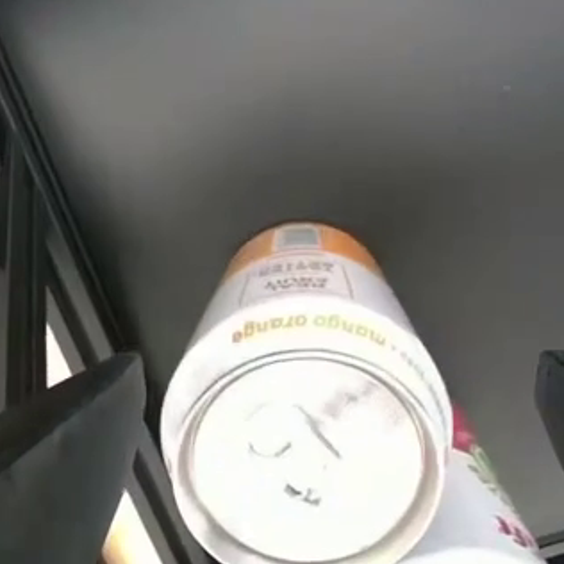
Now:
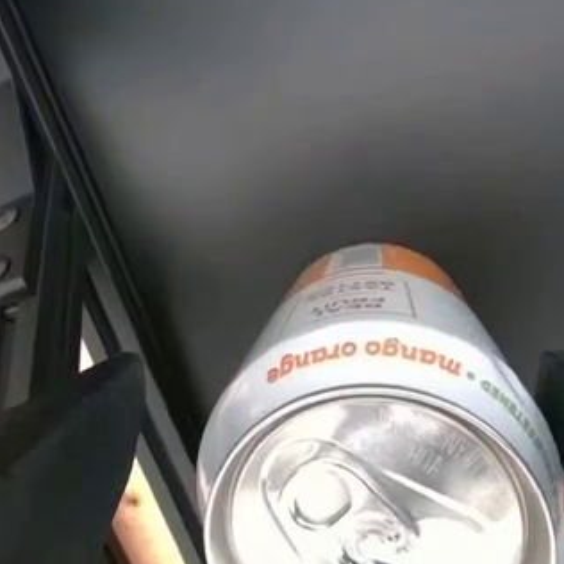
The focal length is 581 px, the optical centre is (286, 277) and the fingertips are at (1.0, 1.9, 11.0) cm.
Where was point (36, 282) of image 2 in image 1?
[6, 256]
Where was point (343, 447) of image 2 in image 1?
[291, 397]
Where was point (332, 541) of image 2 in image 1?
[276, 470]
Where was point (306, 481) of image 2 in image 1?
[258, 422]
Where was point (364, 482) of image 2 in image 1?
[305, 425]
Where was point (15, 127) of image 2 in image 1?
out of view
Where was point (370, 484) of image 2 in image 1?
[309, 426]
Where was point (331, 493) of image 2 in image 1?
[278, 433]
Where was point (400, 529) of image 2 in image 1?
[328, 461]
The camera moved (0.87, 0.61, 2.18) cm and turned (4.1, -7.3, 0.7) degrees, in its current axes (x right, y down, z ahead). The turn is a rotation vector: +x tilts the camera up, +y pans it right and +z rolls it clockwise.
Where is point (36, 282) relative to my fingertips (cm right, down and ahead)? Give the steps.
Same point in image 1: (6, 256)
Lens distortion: small
With the camera's turn undone = (6, 256) rotated by (-4.1, 7.3, -0.7) degrees = (92, 300)
Disparity in x = 92 − 36 = 56 px
Pixels from centre = 92 − 286 = -194 px
Depth = (focal length × move right − pixels from centre × move ahead) / disparity = (581 × 0.87 − (-194) × 2.18) / 56 = (505.47 − (-422.92)) / 56 = 928.39 / 56 = 16.6 cm
Right of the camera = (x − centre x) × depth / focal length = (36 − 286) × 16.6 / 581 = -7.1 cm
Down from the camera = (y − centre y) × depth / focal length = (282 − 277) × 16.6 / 581 = 0.1 cm
From the fingertips = (right, down, depth) − fingertips = (-7.1, 0.1, 16.6) − (1.0, 1.9, 11.0) = (-8.1, -1.8, 5.6) cm
Would closing now pinch that exact spot? no
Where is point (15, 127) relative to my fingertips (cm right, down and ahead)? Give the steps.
Same point in image 1: out of view, so can't triangulate
Estimated depth ≈ 18.9 cm
Right of the camera = (x − centre x) × depth / focal length = (15 − 286) × 18.9 / 581 = -8.8 cm
Down from the camera = (y − centre y) × depth / focal length = (127 − 277) × 18.9 / 581 = -4.9 cm
From the fingertips = (right, down, depth) − fingertips = (-8.8, -4.9, 18.9) − (1.0, 1.9, 11.0) = (-9.8, -6.8, 7.9) cm
Would closing now pinch that exact spot? no
